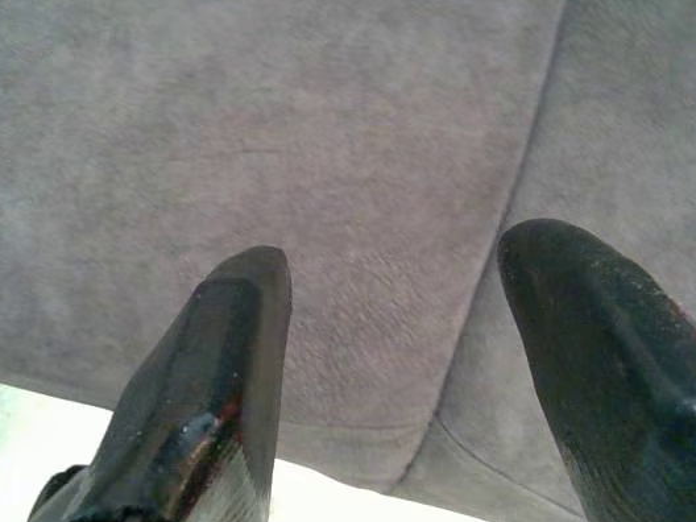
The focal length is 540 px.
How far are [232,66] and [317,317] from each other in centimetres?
11.1

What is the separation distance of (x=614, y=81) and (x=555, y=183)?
2.32 inches

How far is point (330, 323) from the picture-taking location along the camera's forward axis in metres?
0.237

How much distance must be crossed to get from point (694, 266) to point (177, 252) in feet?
0.763

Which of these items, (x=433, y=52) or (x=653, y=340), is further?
(x=433, y=52)

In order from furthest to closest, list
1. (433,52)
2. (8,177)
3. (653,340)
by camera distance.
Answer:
(433,52) > (8,177) > (653,340)

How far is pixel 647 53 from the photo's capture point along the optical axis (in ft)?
0.856

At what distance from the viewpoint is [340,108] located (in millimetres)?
226

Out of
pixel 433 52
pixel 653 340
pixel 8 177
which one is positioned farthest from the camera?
pixel 433 52

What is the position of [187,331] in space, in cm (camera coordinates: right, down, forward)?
(-2.0, 0.9, 6.6)

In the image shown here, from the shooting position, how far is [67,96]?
20.5cm

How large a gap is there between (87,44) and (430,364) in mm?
202

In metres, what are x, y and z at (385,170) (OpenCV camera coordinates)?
(0.016, -0.040, 0.233)

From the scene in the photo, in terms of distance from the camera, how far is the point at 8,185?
20.4cm

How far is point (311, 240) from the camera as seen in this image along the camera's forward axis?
0.227 metres

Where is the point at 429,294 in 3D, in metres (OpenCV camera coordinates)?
(0.037, 0.015, 0.246)

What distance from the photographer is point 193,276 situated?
22.0cm

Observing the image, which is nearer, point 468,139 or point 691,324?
point 691,324

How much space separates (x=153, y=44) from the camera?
8.27 inches

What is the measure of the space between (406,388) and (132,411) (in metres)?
0.207

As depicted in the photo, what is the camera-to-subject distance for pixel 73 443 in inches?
23.80

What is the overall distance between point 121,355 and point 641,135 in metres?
0.259

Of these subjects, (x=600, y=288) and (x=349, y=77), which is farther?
(x=349, y=77)
